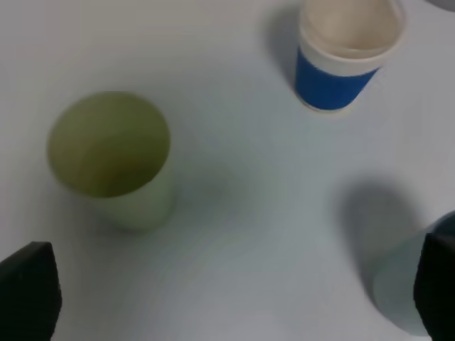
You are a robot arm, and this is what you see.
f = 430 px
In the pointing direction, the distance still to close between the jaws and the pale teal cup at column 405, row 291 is 113 mm.
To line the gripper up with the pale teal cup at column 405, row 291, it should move 103 mm right and 90 mm down.
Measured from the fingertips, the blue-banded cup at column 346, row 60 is 224 mm away.
